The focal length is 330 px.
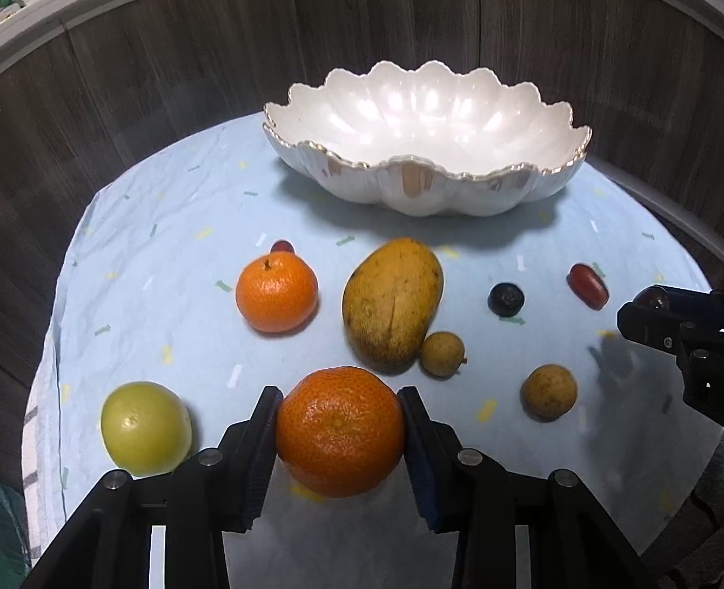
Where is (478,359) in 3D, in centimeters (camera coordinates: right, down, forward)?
(6.2, 3.3, 16.5)

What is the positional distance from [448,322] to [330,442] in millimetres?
113

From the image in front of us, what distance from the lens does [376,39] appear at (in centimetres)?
47.6

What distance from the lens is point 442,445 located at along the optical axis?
7.9cm

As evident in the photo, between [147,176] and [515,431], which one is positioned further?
[147,176]

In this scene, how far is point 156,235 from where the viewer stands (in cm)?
25.3

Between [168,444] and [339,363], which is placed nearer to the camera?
[168,444]

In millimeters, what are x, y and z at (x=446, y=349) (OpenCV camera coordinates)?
(40, 25, 151)

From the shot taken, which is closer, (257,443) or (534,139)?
(257,443)

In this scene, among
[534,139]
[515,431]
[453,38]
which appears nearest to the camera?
[515,431]

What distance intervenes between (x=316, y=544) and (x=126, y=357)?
0.163 meters

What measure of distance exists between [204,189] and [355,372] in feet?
0.910

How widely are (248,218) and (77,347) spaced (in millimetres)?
175

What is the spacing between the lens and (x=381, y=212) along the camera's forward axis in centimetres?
24.8

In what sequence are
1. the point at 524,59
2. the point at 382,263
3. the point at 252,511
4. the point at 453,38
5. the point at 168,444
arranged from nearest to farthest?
the point at 252,511
the point at 168,444
the point at 382,263
the point at 524,59
the point at 453,38

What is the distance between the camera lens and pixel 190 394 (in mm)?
160

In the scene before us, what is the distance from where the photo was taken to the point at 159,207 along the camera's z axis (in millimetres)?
282

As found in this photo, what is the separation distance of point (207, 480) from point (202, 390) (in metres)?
0.114

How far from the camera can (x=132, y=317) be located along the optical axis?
19.5 centimetres

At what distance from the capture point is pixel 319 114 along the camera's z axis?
312 millimetres

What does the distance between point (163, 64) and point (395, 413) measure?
0.581 meters

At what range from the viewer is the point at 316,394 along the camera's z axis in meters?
0.096

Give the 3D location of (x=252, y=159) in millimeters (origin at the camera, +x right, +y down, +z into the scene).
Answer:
(-116, -147, 324)
